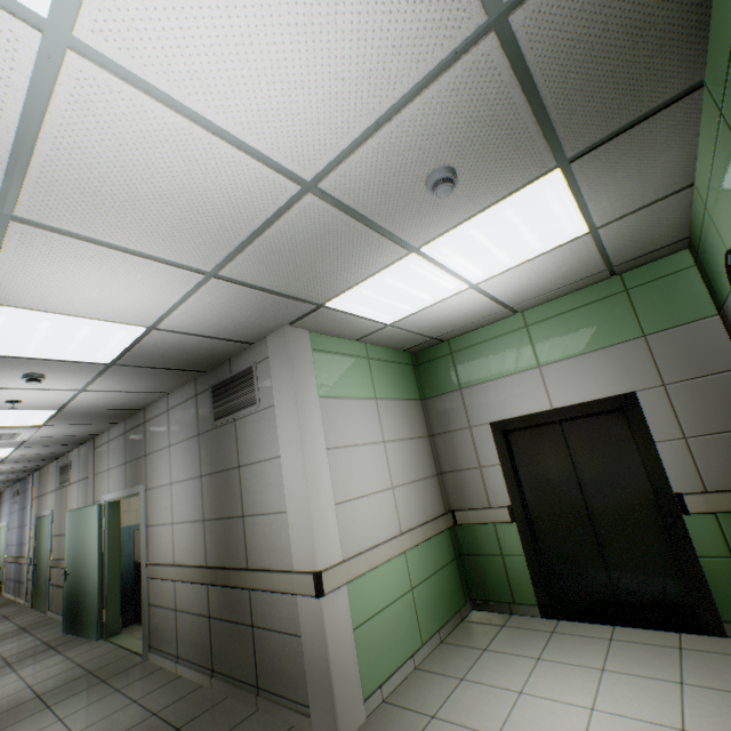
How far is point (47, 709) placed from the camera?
3.92 m

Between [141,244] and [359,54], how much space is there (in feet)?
4.95

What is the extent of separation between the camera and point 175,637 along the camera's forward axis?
4344 millimetres

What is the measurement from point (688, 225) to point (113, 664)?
7.99 meters

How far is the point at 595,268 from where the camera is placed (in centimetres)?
351

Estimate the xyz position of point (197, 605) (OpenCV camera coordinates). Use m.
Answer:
(-1.89, 2.69, 4.09)

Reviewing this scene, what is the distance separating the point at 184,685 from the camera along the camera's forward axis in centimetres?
389

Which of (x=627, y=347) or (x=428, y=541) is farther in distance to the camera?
(x=428, y=541)

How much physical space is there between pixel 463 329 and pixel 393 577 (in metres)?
2.89

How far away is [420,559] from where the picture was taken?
13.1 ft

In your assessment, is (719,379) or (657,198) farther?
(719,379)

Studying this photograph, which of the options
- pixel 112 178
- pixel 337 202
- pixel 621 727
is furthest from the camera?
pixel 621 727

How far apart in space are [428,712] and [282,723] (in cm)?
121

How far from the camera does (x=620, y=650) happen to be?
123 inches

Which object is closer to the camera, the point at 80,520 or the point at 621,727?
the point at 621,727

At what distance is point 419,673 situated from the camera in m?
3.33

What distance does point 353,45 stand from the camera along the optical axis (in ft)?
4.17

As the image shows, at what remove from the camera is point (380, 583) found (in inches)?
136

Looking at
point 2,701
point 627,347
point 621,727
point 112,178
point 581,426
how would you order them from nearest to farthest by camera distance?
point 112,178 < point 621,727 < point 627,347 < point 581,426 < point 2,701

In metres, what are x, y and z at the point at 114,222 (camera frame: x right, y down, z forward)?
(-1.27, -0.73, 1.85)

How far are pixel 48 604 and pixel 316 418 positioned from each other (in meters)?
9.26

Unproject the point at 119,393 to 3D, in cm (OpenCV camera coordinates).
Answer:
(-309, 35, 459)

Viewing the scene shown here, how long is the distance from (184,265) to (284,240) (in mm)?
676
